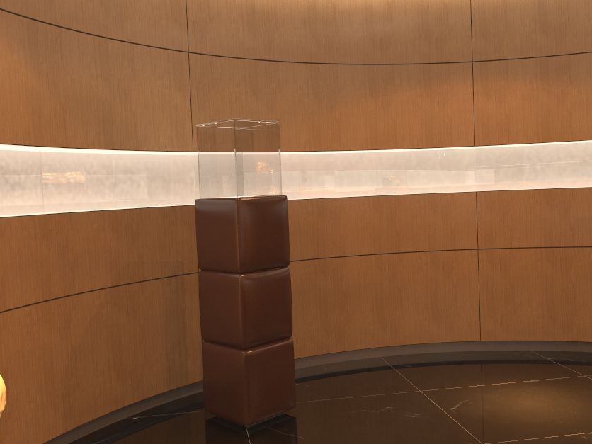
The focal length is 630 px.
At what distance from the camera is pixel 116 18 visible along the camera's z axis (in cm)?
422

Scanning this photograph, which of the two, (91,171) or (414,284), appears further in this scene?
(414,284)

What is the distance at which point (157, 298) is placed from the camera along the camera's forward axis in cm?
451

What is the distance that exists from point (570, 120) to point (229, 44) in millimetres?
2988

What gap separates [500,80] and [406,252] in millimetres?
1728

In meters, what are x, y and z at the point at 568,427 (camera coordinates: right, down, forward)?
(1.68, 1.27, 3.93)

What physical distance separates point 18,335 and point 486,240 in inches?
155

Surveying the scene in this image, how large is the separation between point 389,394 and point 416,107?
2486mm

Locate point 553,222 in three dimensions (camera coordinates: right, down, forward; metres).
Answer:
(2.26, 0.00, 5.56)

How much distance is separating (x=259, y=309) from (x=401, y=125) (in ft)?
7.78

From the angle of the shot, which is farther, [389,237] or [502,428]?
[389,237]

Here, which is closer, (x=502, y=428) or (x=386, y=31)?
(x=502, y=428)

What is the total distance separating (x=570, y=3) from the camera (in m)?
5.41

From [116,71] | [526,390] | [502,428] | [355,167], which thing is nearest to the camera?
[502,428]

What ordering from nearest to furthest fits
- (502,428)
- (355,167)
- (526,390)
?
(502,428) → (526,390) → (355,167)

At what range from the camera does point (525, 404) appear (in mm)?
4348

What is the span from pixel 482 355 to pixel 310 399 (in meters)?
1.85

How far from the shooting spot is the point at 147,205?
4.44 m

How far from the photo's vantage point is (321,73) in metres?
5.34

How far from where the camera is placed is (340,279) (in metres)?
5.48

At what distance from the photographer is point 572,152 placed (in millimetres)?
5482

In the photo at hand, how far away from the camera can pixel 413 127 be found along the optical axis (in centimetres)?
558

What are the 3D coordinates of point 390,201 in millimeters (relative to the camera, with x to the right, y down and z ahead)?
(836, -182, 5576)
